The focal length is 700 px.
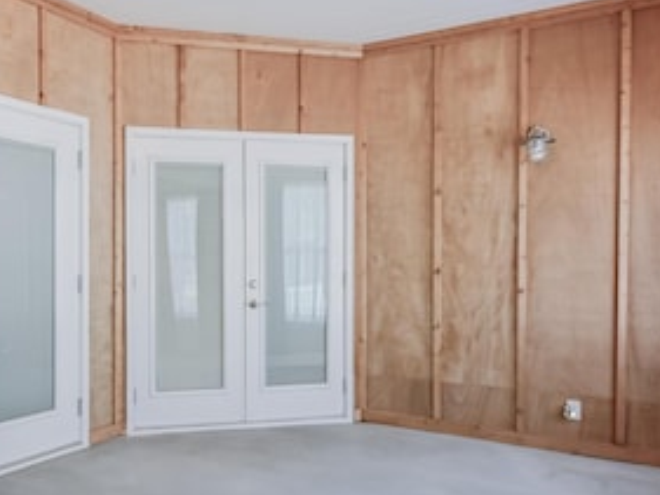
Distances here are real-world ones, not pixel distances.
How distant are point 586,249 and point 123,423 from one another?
336 cm

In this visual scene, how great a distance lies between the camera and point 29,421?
400 cm

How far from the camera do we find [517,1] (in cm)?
482

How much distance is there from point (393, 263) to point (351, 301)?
1.41 feet

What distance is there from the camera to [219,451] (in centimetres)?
448

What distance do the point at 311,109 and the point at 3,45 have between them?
2353 mm

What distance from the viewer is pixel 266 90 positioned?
529cm

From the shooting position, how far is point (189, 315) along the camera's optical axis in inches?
199

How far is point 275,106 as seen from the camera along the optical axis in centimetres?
532

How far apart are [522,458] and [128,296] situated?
283 cm

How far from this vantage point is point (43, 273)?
165 inches

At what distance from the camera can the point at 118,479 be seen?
3.81 metres

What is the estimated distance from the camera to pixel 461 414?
5.26m

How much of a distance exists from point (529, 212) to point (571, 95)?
806 mm

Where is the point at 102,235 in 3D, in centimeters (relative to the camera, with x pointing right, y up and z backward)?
(-160, 8, -467)

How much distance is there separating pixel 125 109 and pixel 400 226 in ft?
7.33

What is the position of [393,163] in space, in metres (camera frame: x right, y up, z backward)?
(0.44, 0.64, -5.50)

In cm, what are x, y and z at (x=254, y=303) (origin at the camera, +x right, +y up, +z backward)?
(-58, -43, -518)
